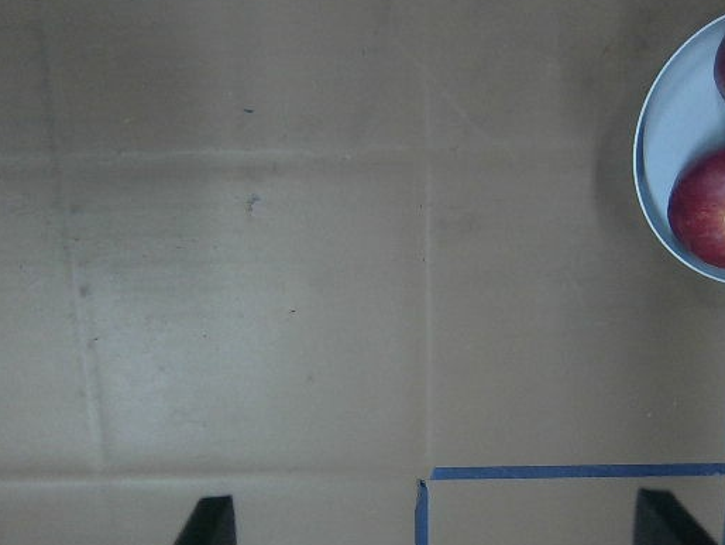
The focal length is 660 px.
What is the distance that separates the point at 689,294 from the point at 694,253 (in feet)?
0.191

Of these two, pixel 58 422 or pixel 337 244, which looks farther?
pixel 58 422

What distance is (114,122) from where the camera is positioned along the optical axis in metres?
0.449

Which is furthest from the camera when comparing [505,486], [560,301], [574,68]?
[505,486]

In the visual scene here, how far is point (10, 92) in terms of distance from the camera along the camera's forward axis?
44.8 centimetres

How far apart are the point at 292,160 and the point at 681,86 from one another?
0.263 meters

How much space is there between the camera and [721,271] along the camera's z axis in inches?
17.13

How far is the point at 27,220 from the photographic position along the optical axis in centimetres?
46.5

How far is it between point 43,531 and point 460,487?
0.324 meters

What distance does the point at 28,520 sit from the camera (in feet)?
1.674

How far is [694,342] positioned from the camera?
0.465 m

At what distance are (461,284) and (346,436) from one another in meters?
0.143

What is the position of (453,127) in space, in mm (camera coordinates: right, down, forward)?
(61, -98, 441)

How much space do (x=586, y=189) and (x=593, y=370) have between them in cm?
13.1

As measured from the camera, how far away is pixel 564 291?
1.512 ft

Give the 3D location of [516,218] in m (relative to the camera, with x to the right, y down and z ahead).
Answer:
(0.107, -0.038, 0.452)

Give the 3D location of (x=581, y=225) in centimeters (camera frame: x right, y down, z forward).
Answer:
(15.2, -3.3, 45.1)

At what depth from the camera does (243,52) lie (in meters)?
0.437

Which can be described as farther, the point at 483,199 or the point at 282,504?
the point at 282,504

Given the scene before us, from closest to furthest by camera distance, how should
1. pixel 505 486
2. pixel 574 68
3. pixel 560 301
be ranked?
pixel 574 68 → pixel 560 301 → pixel 505 486

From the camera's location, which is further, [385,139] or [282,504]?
[282,504]

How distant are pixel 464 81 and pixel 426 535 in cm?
33.8

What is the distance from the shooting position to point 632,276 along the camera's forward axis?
45.7 centimetres
